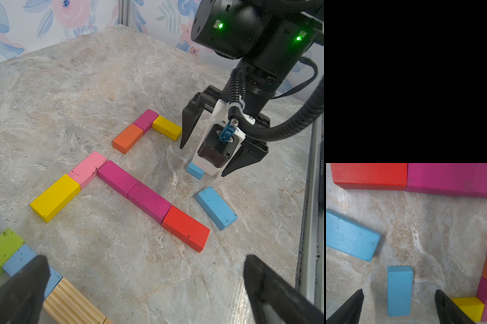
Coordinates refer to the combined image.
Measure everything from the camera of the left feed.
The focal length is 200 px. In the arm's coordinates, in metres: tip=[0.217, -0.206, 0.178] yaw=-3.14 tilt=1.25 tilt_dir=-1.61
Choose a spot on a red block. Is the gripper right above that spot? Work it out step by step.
Red block: at (186, 228)
Spot straight below the gripper: (129, 317)
Gap right in the picture ≈ 0.071 m
Gap up in the picture ≈ 0.088 m
Picture right, in the arm's axes = (cos(yaw), sin(yaw)) = (cos(-3.14), sin(-3.14)) = (-1.000, -0.002)
Picture up, in the arm's axes = (-sin(yaw), cos(yaw)) = (0.002, -1.000)
Move = gap right × picture right + gap up × picture up = 0.071 × (-1.000, -0.002) + 0.088 × (0.002, -1.000) = (-0.071, -0.088) m
New position = tip + move = (0.217, -0.206) + (-0.071, -0.088) = (0.146, -0.294) m
Distance to move = √((-0.071)² + (-0.088)²) = 0.113 m
Lined up (within 0.02 m)? 0.113 ≥ 0.02, so no
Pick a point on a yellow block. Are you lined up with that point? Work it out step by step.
Yellow block: at (167, 128)
Spot straight below the gripper: (129, 317)
Gap right in the picture ≈ 0.058 m
Gap up in the picture ≈ 0.278 m
Picture right, in the arm's axes = (cos(yaw), sin(yaw)) = (cos(-3.14), sin(-3.14)) = (-1.000, -0.002)
Picture up, in the arm's axes = (-sin(yaw), cos(yaw)) = (0.002, -1.000)
Move = gap right × picture right + gap up × picture up = 0.058 × (-1.000, -0.002) + 0.278 × (0.002, -1.000) = (-0.057, -0.278) m
New position = tip + move = (0.217, -0.206) + (-0.057, -0.278) = (0.160, -0.484) m
Distance to move = √((-0.057)² + (-0.278)²) = 0.284 m
Lined up (within 0.02 m)? 0.284 ≥ 0.02, so no
